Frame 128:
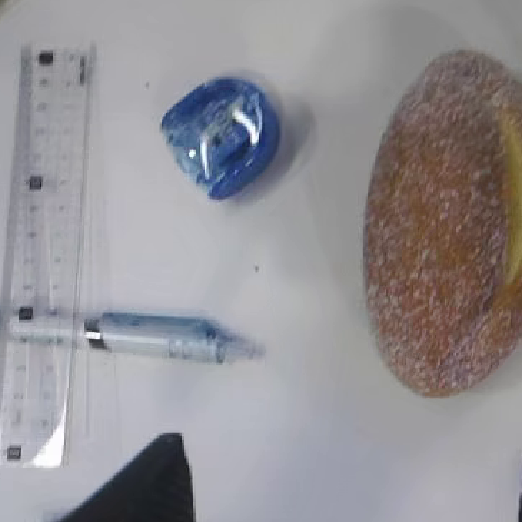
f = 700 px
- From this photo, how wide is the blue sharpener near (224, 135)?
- About 4.1 centimetres.
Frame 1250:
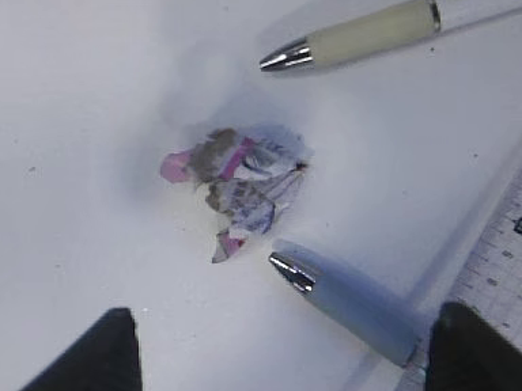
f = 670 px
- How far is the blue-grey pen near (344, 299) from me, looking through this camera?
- About 21.4 centimetres.
